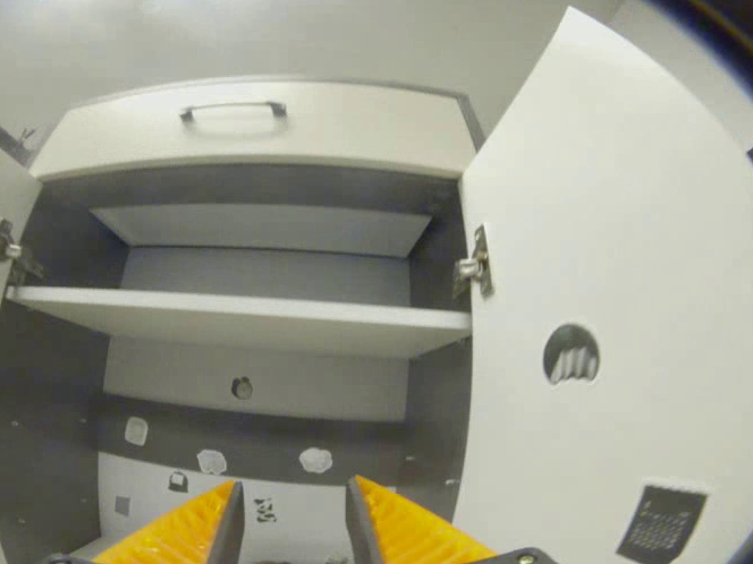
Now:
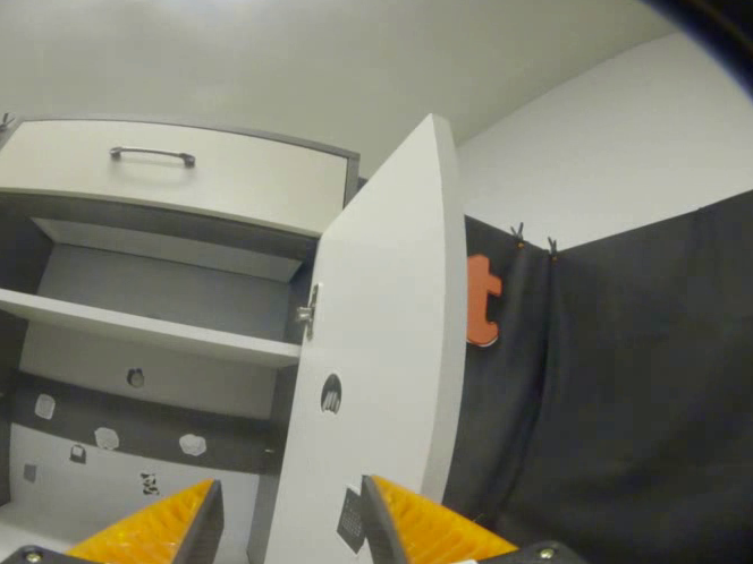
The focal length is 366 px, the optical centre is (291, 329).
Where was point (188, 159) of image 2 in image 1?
[277, 107]
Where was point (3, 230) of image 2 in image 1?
[62, 226]
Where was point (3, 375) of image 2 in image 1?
[85, 398]
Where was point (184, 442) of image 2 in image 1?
[305, 458]
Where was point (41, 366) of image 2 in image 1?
[129, 385]
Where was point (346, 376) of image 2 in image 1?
[597, 324]
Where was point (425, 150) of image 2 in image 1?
[590, 25]
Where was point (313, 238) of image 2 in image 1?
[451, 179]
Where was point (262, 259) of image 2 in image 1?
[381, 224]
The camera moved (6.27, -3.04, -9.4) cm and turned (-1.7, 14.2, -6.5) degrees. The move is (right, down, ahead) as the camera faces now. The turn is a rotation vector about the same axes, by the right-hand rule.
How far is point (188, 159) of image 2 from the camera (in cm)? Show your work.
In image 1: (277, 107)
Lens distortion: too large to triangulate
Estimated depth ≈ 37.3 cm
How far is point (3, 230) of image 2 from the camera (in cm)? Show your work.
In image 1: (62, 226)
Lens distortion: too large to triangulate
Estimated depth ≈ 39.1 cm
